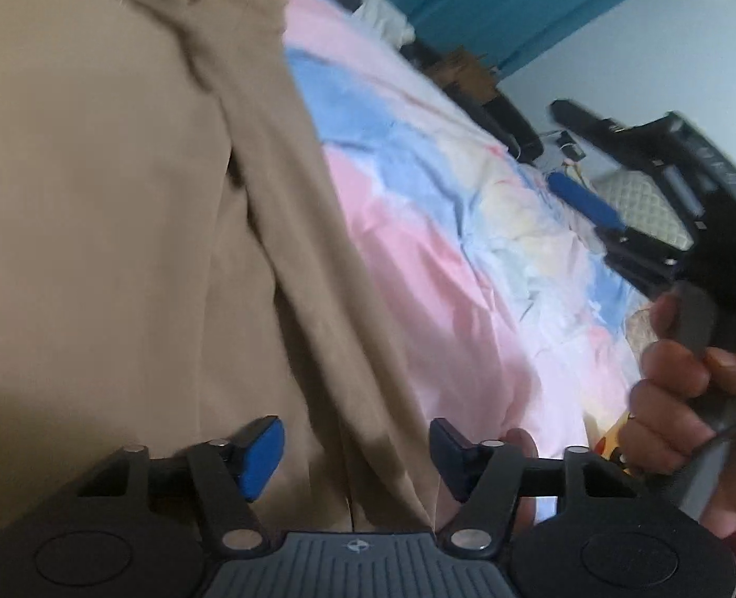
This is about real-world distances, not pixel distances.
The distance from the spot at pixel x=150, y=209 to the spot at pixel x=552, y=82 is 2.19 meters.
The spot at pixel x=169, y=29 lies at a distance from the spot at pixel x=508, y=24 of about 2.13 meters.
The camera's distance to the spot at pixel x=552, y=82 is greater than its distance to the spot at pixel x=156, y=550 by 1.63 meters.
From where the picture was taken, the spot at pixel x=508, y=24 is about 1.62 meters away.
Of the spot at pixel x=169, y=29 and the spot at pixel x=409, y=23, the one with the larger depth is the spot at pixel x=409, y=23.
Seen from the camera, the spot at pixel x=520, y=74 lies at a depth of 1.81 meters.
